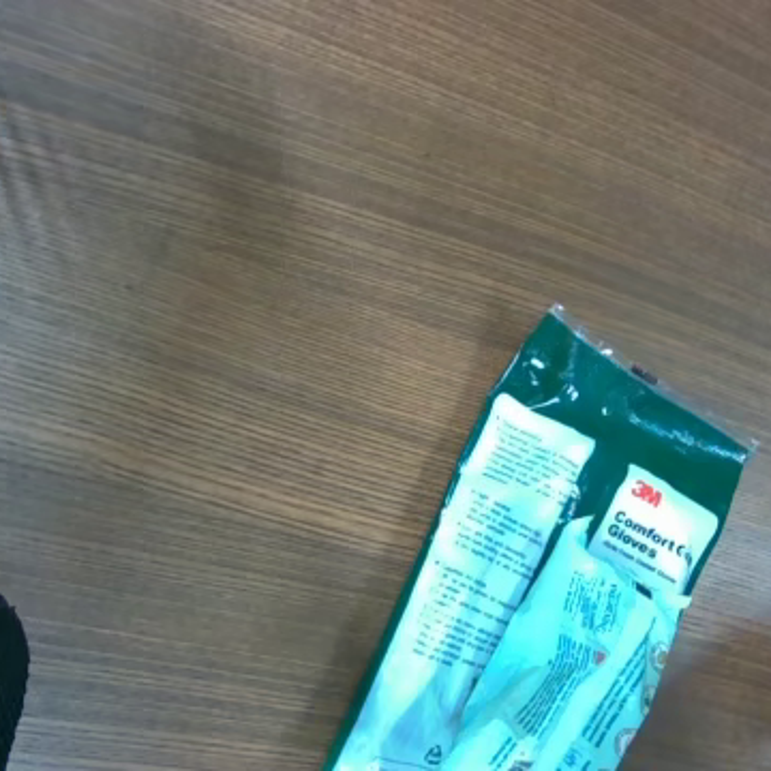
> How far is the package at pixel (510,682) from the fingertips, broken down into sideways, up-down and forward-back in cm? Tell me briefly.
3.8cm to the right, 16.0cm down and 13.0cm forward in the gripper frame.
